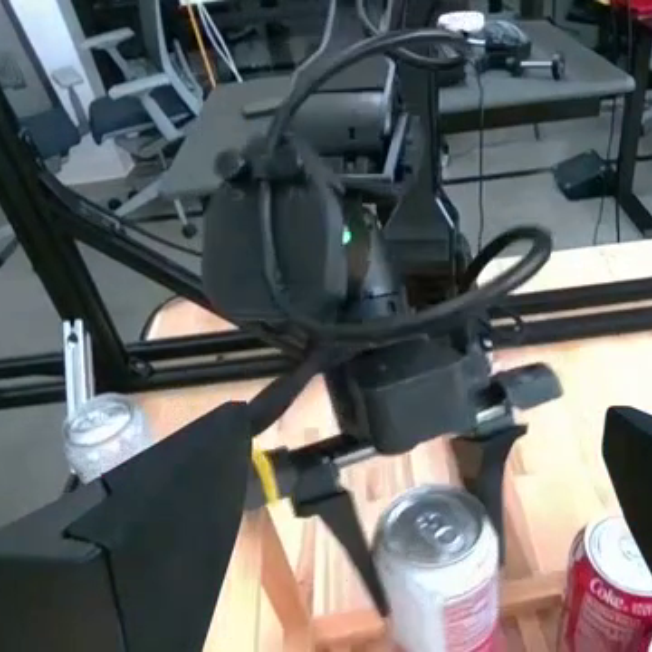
From the point of view of a person staring straight into this camera, is the silver lid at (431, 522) toward their left or right?
Answer:
Left
Which way should the camera pan to bring the silver lid to the middle of the frame: right or left?
Answer:
Right
